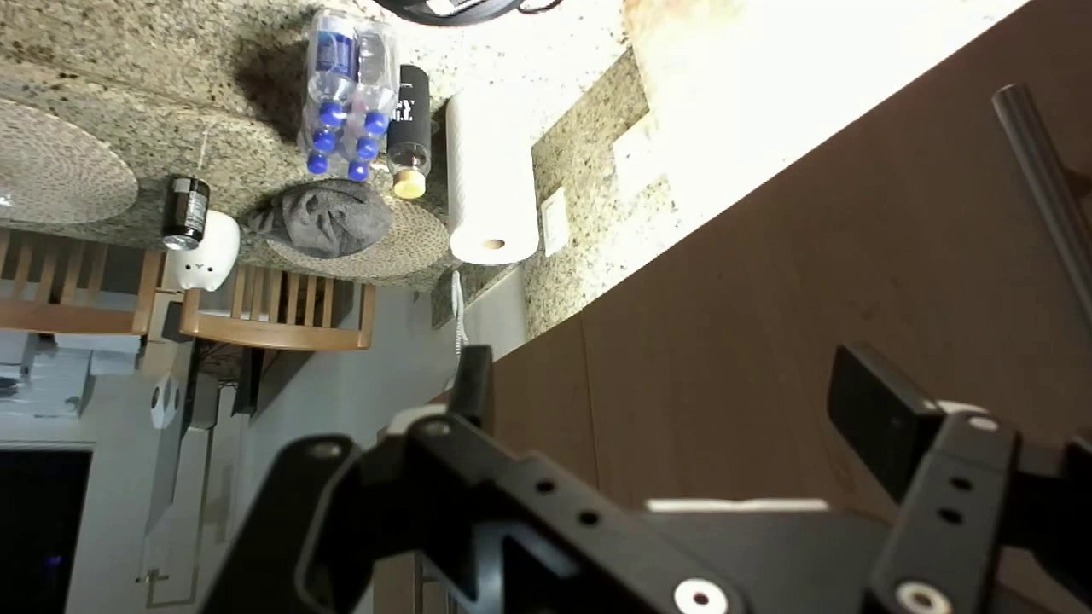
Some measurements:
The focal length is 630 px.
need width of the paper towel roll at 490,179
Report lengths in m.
0.155m

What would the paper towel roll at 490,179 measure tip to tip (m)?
0.322m

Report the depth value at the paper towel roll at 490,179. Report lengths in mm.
1077mm

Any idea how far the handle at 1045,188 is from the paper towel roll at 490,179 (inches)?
34.5in

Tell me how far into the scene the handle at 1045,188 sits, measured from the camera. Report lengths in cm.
28.2cm

